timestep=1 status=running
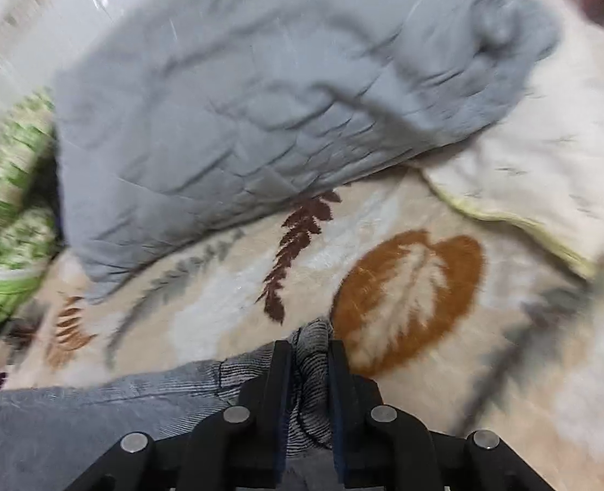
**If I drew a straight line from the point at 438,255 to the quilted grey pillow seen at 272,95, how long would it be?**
17.2 cm

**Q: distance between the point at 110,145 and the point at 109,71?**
11.9 cm

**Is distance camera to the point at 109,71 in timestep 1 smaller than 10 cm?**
No

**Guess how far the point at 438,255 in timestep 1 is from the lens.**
23.3 cm

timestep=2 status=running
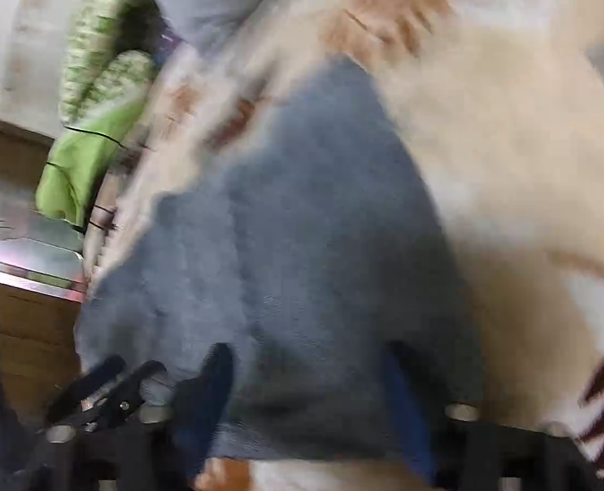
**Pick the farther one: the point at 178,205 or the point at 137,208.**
The point at 137,208

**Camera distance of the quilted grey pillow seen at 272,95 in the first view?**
23.5 cm

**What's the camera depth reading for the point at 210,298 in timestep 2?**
19.2 cm

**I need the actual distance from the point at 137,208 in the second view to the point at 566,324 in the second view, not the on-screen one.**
51.0 cm

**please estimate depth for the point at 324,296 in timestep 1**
25.3 cm

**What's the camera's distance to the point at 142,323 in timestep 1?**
33.0 cm

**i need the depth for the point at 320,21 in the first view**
21.4 cm

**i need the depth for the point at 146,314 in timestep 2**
26.1 cm

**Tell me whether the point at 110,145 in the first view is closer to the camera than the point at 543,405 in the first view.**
No

